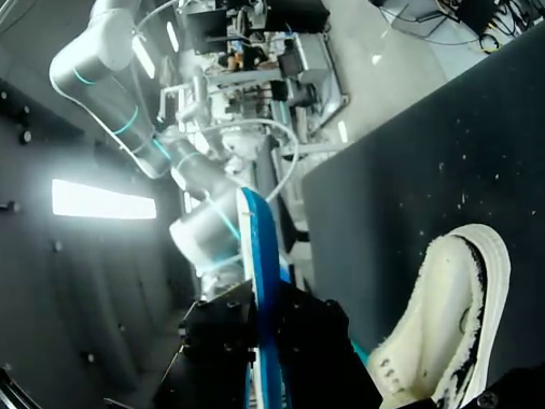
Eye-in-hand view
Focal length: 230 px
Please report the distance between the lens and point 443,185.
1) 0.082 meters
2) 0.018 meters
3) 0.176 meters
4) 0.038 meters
3
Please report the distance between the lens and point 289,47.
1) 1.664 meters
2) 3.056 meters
1
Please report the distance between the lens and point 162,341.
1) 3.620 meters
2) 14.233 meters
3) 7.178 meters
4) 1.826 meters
1
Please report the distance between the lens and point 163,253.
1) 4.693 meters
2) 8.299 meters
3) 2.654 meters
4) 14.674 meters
1
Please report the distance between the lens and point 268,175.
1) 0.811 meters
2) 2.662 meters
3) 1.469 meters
3
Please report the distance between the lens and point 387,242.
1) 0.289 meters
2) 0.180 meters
1
